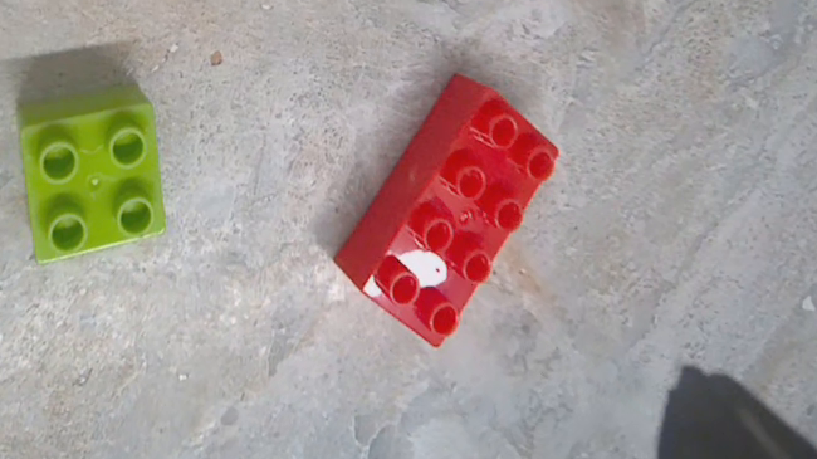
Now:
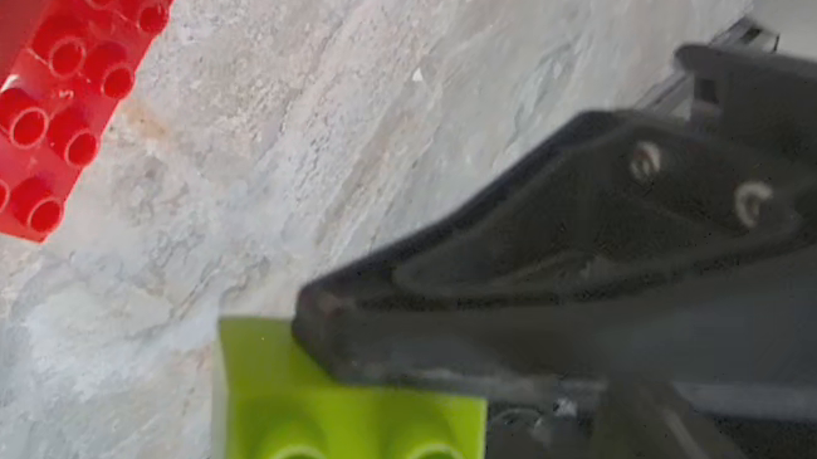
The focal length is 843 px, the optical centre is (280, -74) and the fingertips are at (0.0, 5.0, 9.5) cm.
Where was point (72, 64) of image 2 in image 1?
[474, 190]
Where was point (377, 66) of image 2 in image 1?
[759, 280]
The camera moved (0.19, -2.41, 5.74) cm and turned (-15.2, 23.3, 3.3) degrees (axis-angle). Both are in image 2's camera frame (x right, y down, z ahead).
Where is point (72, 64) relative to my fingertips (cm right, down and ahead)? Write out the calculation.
Match in image 1: (474, 190)
Lens distortion: small, but non-square pixels can throw off triangulation
Depth ≈ 18.3 cm
Right of the camera ≈ -4.5 cm
Down from the camera ≈ 2.8 cm
Offset = (right, down, depth) - fingertips = (-4.5, 2.8, 18.3) - (0.0, 5.0, 9.5) = (-4.5, -2.2, 8.8) cm
Between the fingers? no
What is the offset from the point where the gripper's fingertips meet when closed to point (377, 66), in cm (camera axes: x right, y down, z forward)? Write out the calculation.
Match in image 1: (759, 280)
Lens distortion: small, but non-square pixels can throw off triangulation
Depth ≈ 30.0 cm
Right of the camera ≈ 3.5 cm
Down from the camera ≈ 4.6 cm
Offset = (right, down, depth) - fingertips = (3.5, 4.6, 30.0) - (0.0, 5.0, 9.5) = (3.5, -0.4, 20.5) cm
Between the fingers? no
